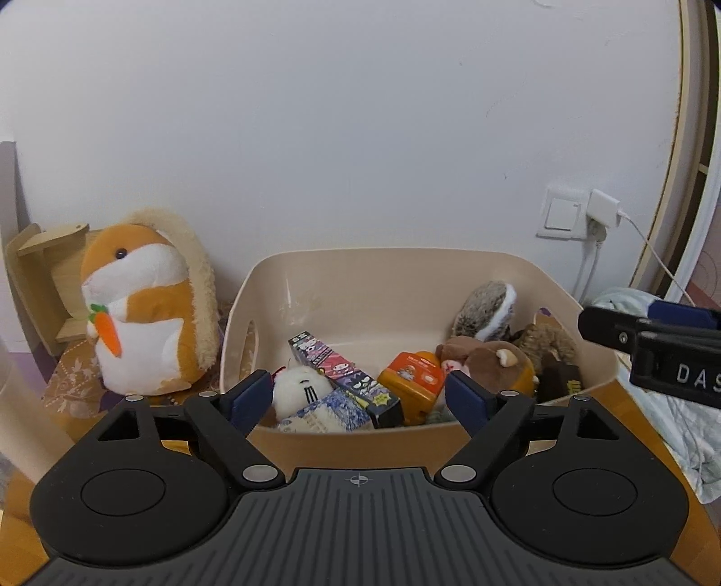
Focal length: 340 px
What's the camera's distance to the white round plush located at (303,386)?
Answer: 26 centimetres
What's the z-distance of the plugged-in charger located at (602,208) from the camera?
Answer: 45 centimetres
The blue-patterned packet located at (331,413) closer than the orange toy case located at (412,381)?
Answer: Yep
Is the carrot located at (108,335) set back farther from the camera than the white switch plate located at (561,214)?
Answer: Nope
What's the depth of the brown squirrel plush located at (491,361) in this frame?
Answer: 25 centimetres
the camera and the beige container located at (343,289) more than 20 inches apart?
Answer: Nope
